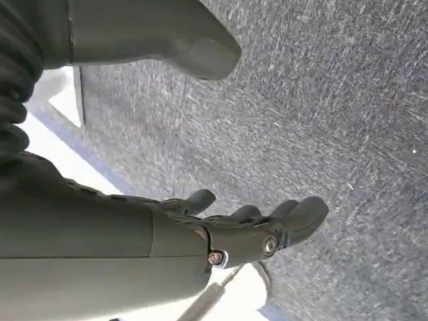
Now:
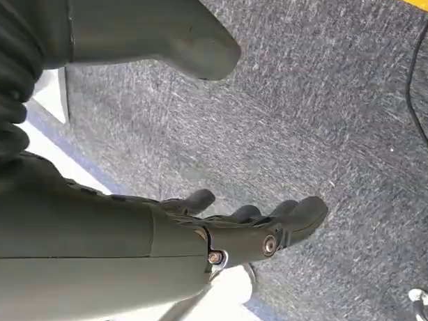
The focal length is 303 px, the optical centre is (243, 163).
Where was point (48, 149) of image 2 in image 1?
[62, 152]
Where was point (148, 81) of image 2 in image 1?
[162, 83]
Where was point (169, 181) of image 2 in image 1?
[182, 184]
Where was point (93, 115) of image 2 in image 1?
[108, 118]
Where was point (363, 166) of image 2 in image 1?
[383, 168]
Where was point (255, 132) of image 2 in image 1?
[270, 134]
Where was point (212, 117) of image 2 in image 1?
[227, 119]
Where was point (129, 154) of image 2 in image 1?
[143, 158]
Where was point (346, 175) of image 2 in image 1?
[365, 177]
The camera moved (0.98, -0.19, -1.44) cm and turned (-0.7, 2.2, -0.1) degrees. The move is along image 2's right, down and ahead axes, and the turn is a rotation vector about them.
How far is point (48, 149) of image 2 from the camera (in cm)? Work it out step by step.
Same point in image 1: (62, 152)
Lens distortion: small
With the camera's turn undone = (62, 152) rotated by (0.7, -2.2, 0.1) degrees = (46, 148)
Shift in x = 46 − 48 = -2 px, too small to triangulate
Depth by eye ≈ 153.0 cm
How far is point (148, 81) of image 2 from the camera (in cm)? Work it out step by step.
Same point in image 1: (162, 83)
Lens distortion: small
With the camera's turn undone = (162, 83) rotated by (0.7, -2.2, 0.1) degrees = (149, 78)
Shift in y = 78 − 81 = -3 px, too small to triangulate
Depth by eye ≈ 93.4 cm
